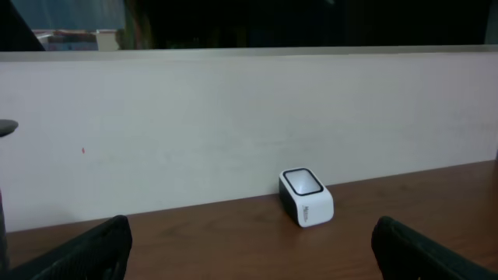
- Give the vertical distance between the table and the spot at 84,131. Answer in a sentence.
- Measured up from the table, the spot at 84,131 is at 209 millimetres.
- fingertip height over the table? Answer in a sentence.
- To bring its tips level with the table, the hand must descend 266 millimetres.
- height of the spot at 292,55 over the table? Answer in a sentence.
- Measured up from the table, the spot at 292,55 is at 356 millimetres.
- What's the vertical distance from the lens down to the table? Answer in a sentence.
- The lens's height over the table is 324 millimetres.
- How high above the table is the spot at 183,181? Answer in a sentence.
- The spot at 183,181 is 64 millimetres above the table.
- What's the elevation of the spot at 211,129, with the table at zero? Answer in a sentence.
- Relative to the table, the height of the spot at 211,129 is 191 millimetres.
